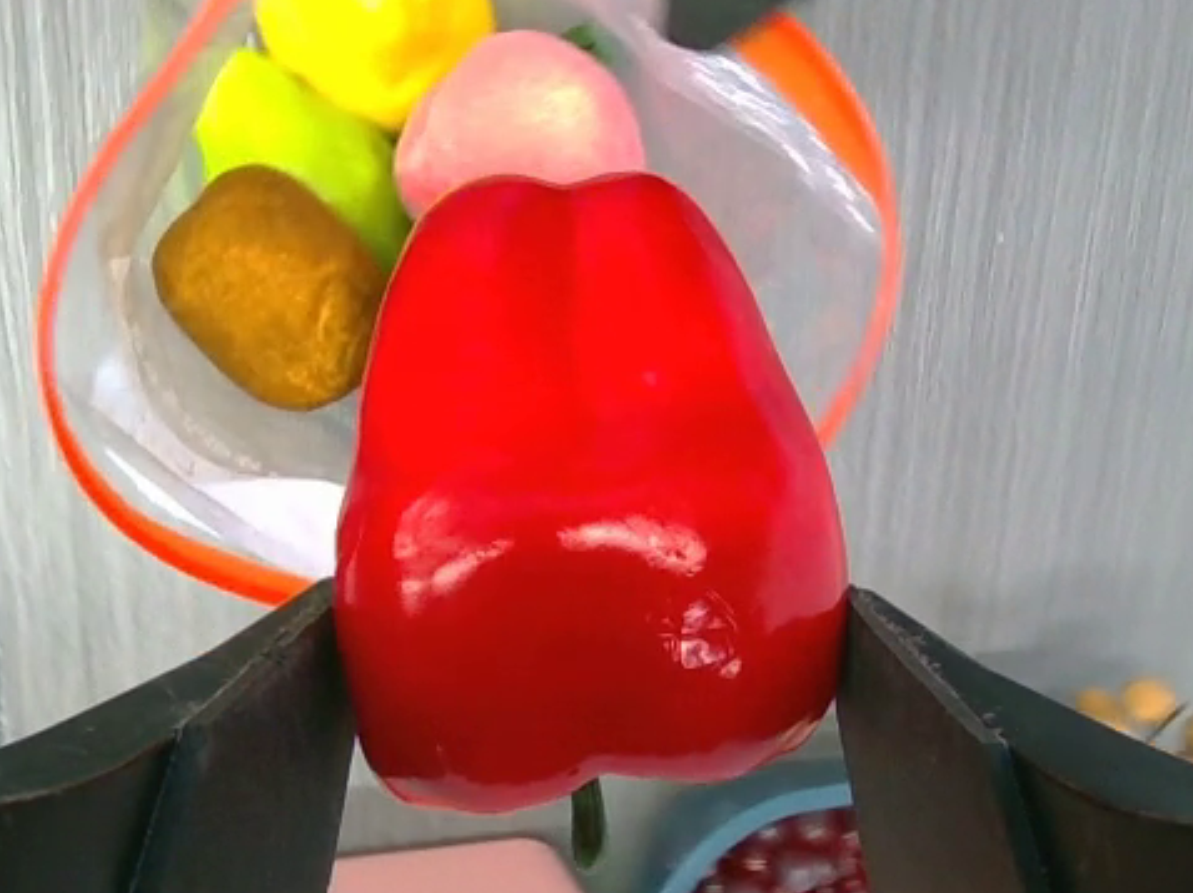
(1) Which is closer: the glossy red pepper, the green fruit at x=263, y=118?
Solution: the glossy red pepper
